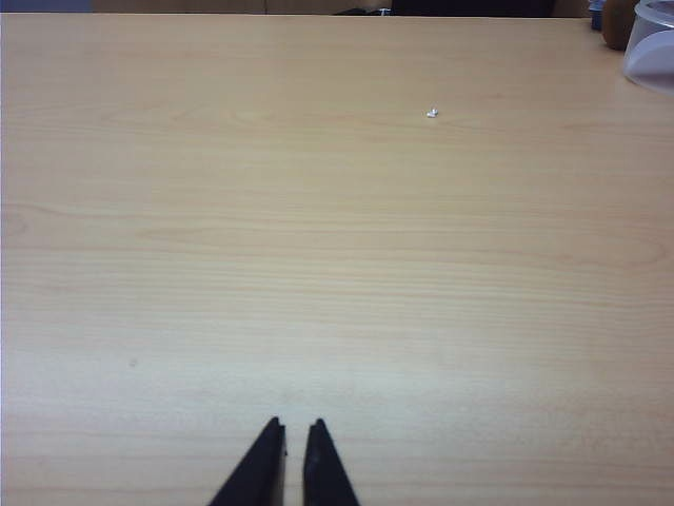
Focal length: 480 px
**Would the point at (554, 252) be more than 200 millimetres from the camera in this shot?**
Yes

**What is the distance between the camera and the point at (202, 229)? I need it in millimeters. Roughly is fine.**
338 millimetres

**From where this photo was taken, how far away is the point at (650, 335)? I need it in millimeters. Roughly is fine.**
264 millimetres

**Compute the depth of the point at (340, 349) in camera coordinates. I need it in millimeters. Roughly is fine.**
254 millimetres

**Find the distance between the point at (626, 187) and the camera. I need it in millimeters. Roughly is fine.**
385 millimetres

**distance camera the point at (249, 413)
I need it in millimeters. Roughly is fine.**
224 millimetres

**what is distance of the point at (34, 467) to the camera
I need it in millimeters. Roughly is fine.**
203 millimetres

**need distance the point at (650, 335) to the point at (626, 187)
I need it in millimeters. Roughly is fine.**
166 millimetres

